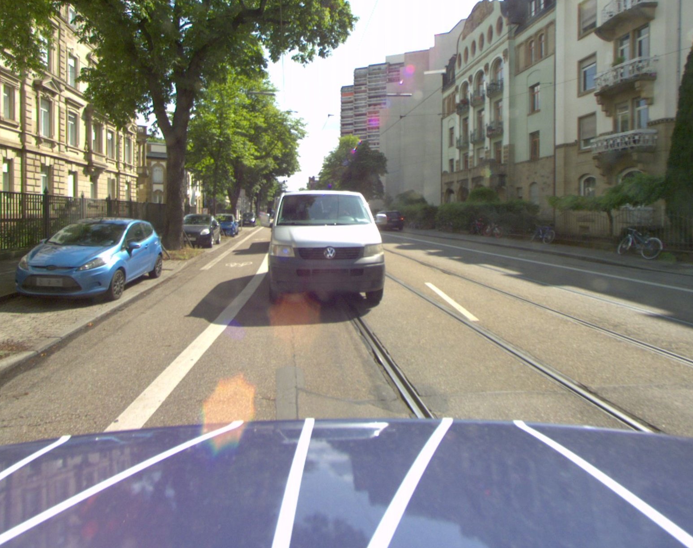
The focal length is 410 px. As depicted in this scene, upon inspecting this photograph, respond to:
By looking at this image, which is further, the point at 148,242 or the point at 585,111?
the point at 585,111

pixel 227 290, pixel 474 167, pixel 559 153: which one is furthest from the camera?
pixel 474 167

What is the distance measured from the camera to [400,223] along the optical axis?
34.2 metres

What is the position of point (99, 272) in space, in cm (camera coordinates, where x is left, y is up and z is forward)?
(433, 3, 683)

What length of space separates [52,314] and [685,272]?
15378 millimetres

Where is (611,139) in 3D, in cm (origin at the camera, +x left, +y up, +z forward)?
(-1346, 695, 2141)

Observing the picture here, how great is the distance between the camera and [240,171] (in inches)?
1202

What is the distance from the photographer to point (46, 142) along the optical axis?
21.2 meters

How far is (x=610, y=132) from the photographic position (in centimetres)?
2281

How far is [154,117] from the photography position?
11.7m

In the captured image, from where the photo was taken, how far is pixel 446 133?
45374 mm

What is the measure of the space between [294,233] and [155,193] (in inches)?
1805

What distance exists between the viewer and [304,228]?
794 centimetres

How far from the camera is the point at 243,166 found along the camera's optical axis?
2972 cm

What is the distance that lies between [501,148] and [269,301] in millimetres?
33372

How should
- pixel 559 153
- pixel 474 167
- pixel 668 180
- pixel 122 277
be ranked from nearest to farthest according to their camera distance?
pixel 122 277 → pixel 668 180 → pixel 559 153 → pixel 474 167

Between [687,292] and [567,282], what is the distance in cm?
216

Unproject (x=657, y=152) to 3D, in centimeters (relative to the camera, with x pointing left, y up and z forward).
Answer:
(-1471, 590, 2021)

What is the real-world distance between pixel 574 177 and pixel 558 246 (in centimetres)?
1034

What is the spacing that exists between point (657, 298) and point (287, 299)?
7.38 meters

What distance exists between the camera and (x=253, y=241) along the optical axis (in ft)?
74.2

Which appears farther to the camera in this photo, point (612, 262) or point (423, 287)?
point (612, 262)

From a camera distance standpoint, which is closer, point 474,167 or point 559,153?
point 559,153
